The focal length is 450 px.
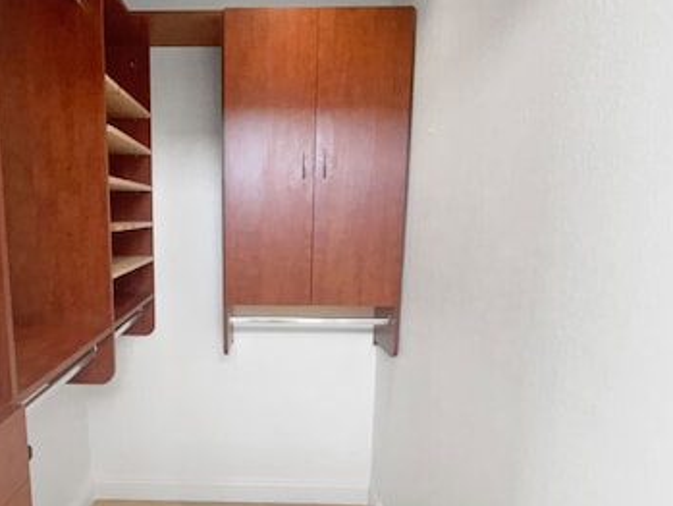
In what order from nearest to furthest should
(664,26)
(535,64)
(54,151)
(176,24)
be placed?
(664,26), (535,64), (54,151), (176,24)

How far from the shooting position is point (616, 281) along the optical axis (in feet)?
2.94

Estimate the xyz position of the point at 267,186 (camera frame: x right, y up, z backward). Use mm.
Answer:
(-322, 274, -1922)

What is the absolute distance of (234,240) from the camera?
1904mm

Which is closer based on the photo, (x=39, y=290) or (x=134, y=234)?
(x=39, y=290)

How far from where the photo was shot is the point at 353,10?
6.33 feet

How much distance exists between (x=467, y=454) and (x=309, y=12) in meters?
1.71

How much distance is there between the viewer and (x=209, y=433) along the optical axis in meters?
2.29

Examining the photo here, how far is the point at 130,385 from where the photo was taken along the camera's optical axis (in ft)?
7.26

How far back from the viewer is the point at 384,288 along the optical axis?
2053 millimetres

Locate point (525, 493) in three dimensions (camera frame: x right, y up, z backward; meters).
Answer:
(0.41, -0.56, -1.09)

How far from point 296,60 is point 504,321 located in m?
1.30

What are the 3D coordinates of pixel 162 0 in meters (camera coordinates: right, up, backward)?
(-0.85, 1.18, -2.11)

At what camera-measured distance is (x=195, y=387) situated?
89.6 inches

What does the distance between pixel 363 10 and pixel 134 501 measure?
8.62ft

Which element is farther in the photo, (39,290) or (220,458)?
(220,458)

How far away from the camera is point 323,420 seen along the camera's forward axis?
240cm

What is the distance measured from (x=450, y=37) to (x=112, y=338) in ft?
5.13

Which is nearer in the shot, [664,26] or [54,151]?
[664,26]

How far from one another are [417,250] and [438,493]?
2.91ft

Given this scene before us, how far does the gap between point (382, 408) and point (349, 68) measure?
5.13ft

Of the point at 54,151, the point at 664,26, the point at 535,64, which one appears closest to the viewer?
the point at 664,26

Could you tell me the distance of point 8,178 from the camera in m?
1.35
